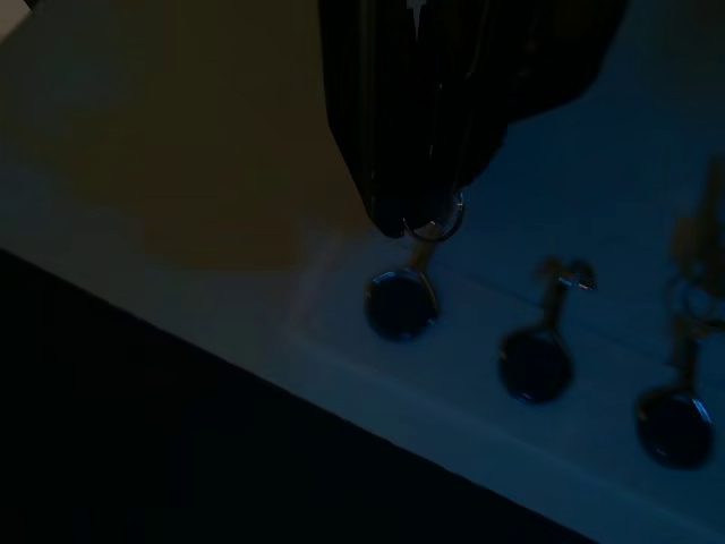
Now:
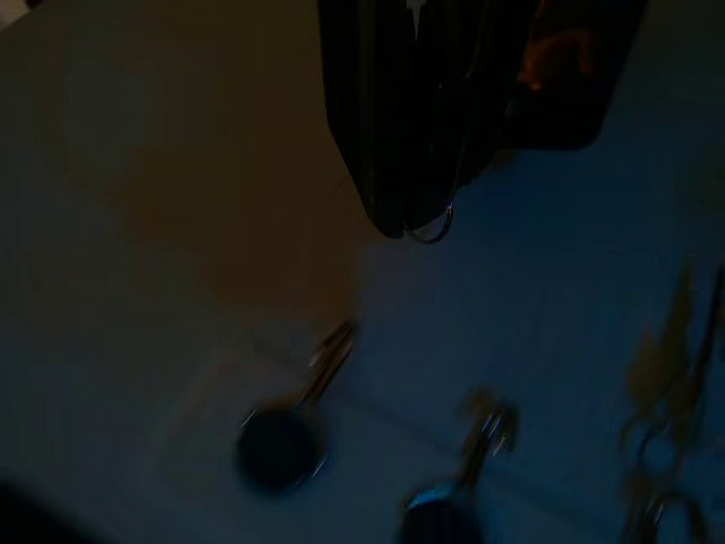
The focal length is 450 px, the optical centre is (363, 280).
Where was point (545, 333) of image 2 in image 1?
[604, 210]
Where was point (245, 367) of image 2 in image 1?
[364, 246]
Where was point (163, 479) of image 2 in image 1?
[313, 333]
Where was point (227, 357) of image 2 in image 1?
[348, 238]
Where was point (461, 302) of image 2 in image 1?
[535, 186]
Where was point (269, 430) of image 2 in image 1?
[391, 292]
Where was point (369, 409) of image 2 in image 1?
[469, 274]
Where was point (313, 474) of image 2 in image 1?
[430, 323]
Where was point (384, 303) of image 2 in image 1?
[471, 190]
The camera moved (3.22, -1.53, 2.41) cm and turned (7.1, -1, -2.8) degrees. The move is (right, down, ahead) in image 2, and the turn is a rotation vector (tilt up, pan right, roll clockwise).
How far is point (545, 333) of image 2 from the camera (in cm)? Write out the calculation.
Match in image 1: (604, 210)
Lens distortion: small
With the camera's turn undone = (604, 210) rotated by (-7.1, 1, 2.8) degrees = (614, 278)
Disparity in x = 614 - 545 = 69 px
Pixels from centre = 614 - 363 = 251 px
Depth = (focal length * move right - pixels from centre * move ahead) / disparity = (450 * 3.22 - 251 * 2.41) / 69 = (1449 - 604.91) / 69 = 844.09 / 69 = 12.2 cm
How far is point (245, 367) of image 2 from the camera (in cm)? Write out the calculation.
Match in image 1: (364, 246)
Lens distortion: small
With the camera's turn undone = (364, 246) rotated by (-7.1, 1, 2.8) degrees = (372, 302)
Disparity in x = 372 - 245 = 127 px
Pixels from centre = 372 - 363 = 9 px
Depth = (focal length * move right - pixels from centre * move ahead) / disparity = (450 * 3.22 - 9 * 2.41) / 127 = (1449 - 21.69) / 127 = 1427.31 / 127 = 11.2 cm
